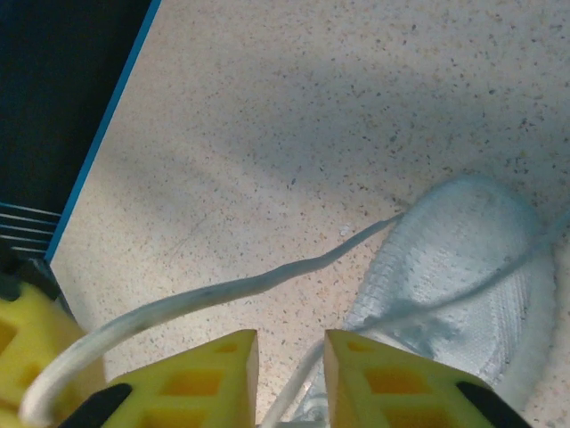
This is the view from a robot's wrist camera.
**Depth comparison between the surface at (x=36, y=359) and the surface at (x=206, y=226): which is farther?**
the surface at (x=206, y=226)

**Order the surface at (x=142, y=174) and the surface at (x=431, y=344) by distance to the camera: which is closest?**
the surface at (x=431, y=344)

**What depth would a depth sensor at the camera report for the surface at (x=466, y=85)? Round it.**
0.22 m

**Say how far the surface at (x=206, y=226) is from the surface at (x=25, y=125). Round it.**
0.39 m

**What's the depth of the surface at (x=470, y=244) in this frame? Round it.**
0.17 m

